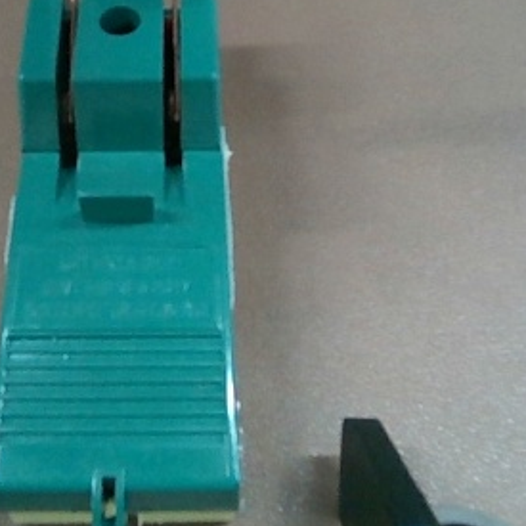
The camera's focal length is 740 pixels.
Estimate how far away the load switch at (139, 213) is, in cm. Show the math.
Real size ≈ 4.4 cm
Edge pixels: (10, 218), (230, 211)
Apparent size = √((230 − 10)² + (218 − 211)²) = 220 px
Depth = focal length × real size ÷ apparent size = 740 × 4.4 ÷ 220 = 14.8 cm
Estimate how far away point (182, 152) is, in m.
0.155
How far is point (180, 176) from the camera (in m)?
0.153
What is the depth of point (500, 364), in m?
0.161
